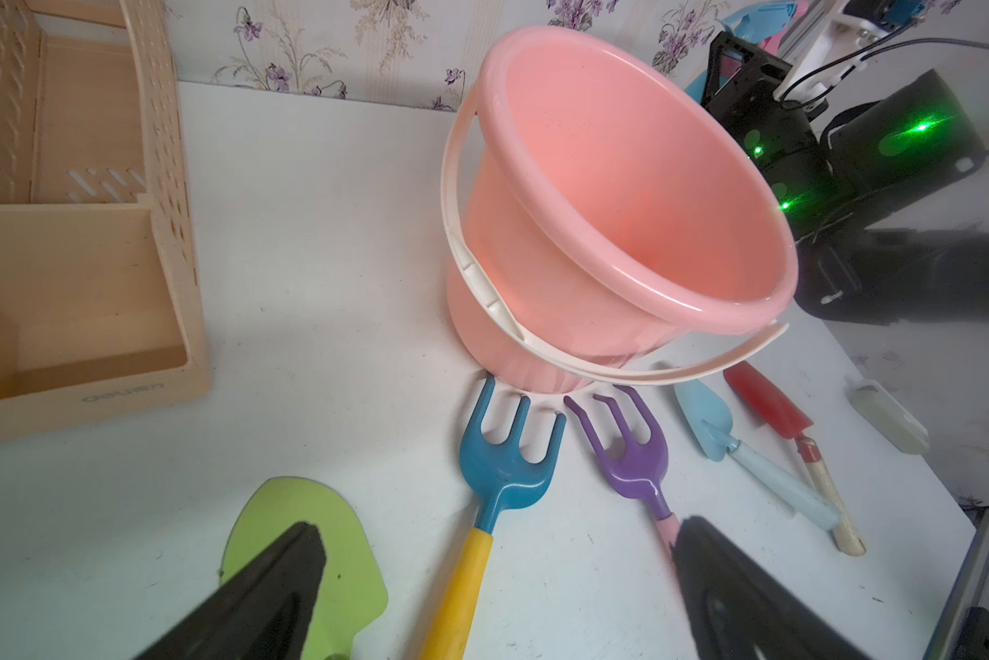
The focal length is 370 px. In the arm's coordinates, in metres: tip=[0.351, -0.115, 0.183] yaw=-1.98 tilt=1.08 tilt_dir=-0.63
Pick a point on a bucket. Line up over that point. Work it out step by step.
Bucket: at (597, 161)
Going straight down, the gripper lands at: (397, 561)
Error right in the picture ~ 0.111 m
Error up in the picture ~ 0.270 m
Picture right, in the arm's axes = (cos(yaw), sin(yaw)) = (cos(-1.98), sin(-1.98)) = (-0.398, -0.917)
Picture up, in the arm's axes = (-sin(yaw), cos(yaw)) = (0.917, -0.398)
Move = error right * picture right + error up * picture up = 0.111 * (-0.398, -0.917) + 0.270 * (0.917, -0.398) = (0.203, -0.209) m
New position = tip + move = (0.351, -0.115) + (0.203, -0.209) = (0.554, -0.324) m
Length of the move = sqrt(0.203**2 + (-0.209)**2) = 0.291 m
Lined up before moving (within 0.02 m)? 0.291 >= 0.02, so no
